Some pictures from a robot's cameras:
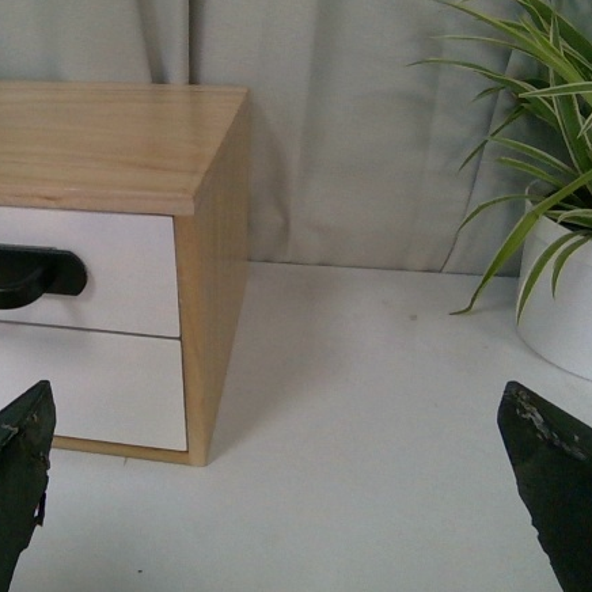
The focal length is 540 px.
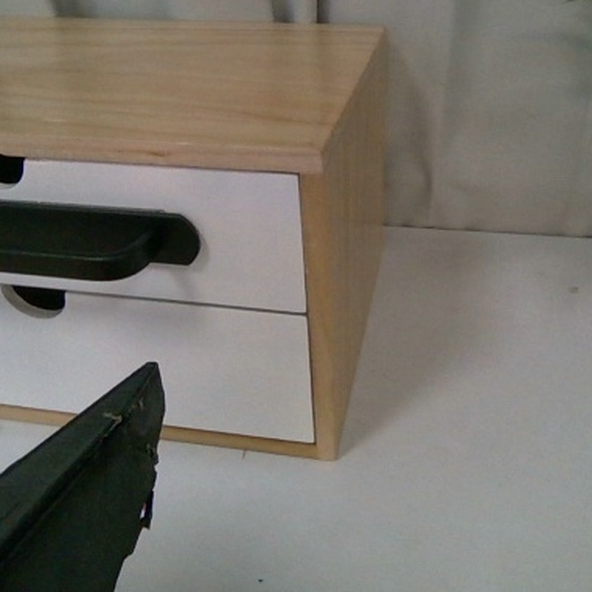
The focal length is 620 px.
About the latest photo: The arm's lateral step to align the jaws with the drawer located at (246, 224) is 0.061 meters to the left.
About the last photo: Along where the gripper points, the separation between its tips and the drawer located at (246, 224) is 0.186 meters.
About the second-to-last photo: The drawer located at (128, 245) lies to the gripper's left.
